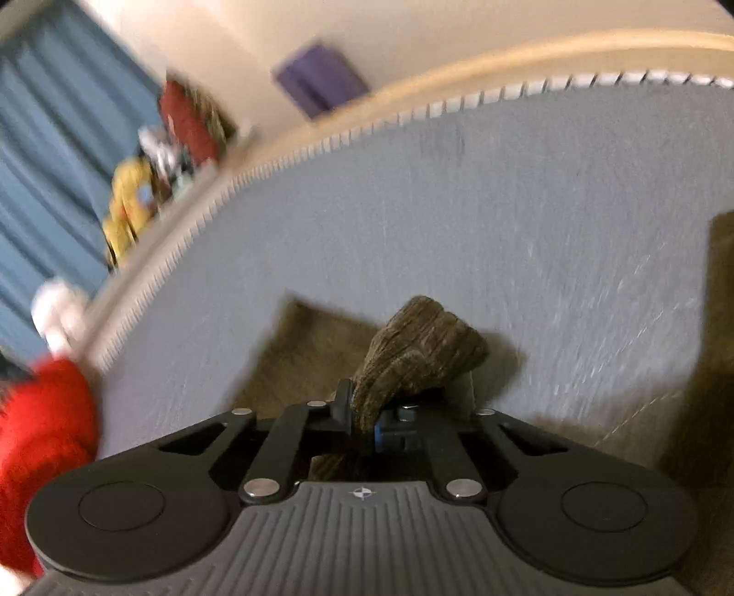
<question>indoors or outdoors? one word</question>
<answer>Indoors</answer>
<question>depth of the point at (528, 220)
Answer in centimetres. Return JSON.</question>
<answer>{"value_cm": 22.3}</answer>
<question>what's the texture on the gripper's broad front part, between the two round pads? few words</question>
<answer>Fine parallel ridges</answer>
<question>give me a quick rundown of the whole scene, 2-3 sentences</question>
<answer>A black gripper is over a grey surface with a bunched bit of brown fabric between its fingers, and more brown fabric lies nearby. Blurry in the background on the left are a blue curtain and some colourful items, including yellow and red ones that look like soft toys. There's also a purple object near the top.</answer>
<question>So how far away from us is the spot at pixel (517, 322) in this picture? Answer in centimetres. Return JSON.</question>
<answer>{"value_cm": 18.5}</answer>
